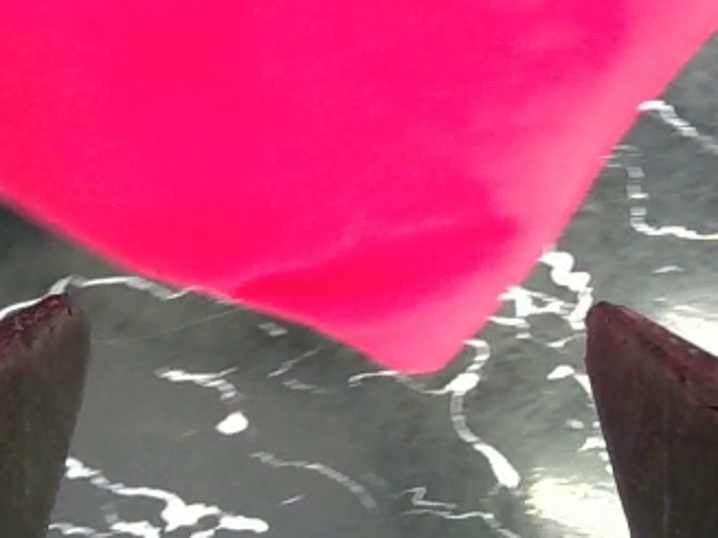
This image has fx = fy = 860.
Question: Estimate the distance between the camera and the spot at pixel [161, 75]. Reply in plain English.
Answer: The spot at pixel [161, 75] sits about 15.3 cm away.

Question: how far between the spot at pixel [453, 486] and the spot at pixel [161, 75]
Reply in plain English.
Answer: They're about 13.8 cm apart.

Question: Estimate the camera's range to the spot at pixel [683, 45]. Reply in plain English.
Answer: Somewhere near 16.3 cm.

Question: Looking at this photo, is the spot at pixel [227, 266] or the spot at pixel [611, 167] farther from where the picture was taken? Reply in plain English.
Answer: The spot at pixel [611, 167] is more distant.

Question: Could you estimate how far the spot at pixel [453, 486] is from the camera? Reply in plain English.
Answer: Its depth is about 23.4 cm.

